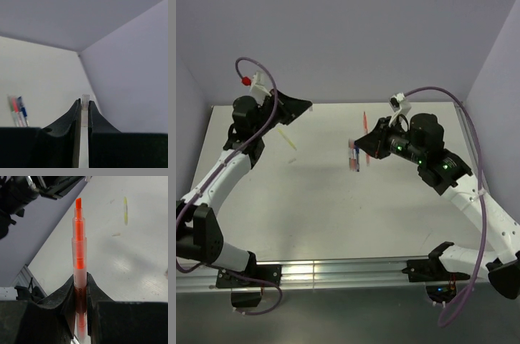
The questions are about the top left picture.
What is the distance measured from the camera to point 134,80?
2.556ft

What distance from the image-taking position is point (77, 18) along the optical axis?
0.57 metres

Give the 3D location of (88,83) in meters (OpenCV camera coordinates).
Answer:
(0.030, -0.005, 0.849)

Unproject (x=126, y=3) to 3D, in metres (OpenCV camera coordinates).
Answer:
(0.175, -0.333, 0.594)

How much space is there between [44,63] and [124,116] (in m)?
0.52

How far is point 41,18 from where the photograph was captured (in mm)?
499

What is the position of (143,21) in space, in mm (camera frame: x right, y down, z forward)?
(305, -324, 732)

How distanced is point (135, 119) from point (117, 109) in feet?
0.37

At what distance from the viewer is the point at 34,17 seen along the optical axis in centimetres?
48.2

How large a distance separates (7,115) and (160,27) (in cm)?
74.7

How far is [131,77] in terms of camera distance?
0.79 meters

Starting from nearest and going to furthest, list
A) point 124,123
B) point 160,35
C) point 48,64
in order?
point 48,64 → point 160,35 → point 124,123

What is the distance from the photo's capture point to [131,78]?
786 mm

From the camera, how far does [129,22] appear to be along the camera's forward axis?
30.14 inches

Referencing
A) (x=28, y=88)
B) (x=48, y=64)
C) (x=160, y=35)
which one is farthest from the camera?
(x=160, y=35)

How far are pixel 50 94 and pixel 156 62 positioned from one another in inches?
21.29

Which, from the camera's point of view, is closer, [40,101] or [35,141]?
[35,141]

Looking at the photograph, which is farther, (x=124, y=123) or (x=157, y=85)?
(x=124, y=123)

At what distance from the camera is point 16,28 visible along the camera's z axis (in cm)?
50.1

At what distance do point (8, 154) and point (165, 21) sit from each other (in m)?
0.83

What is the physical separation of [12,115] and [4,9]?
0.29 meters

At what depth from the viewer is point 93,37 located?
79.1 cm

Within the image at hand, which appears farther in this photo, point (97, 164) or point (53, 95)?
point (53, 95)
